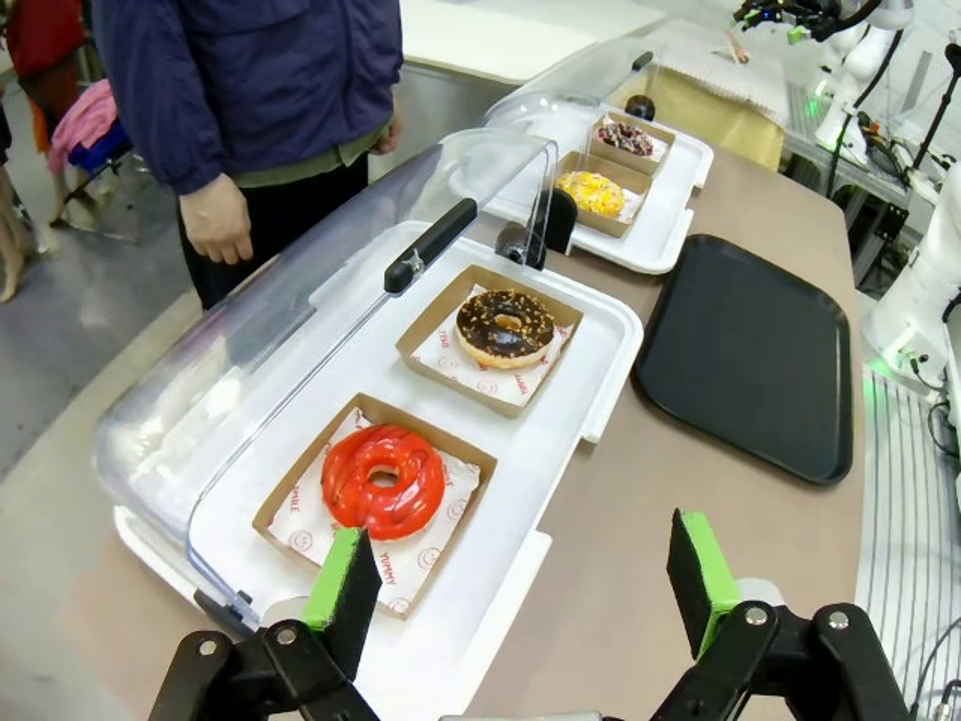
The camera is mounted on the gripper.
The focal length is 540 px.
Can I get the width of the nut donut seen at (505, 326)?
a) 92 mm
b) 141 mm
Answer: a
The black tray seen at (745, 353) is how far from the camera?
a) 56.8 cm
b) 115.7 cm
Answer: a
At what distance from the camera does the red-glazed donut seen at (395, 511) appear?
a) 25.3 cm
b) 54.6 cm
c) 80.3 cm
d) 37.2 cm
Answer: d
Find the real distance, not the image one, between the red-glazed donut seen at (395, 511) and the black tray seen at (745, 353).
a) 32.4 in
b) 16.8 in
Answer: b
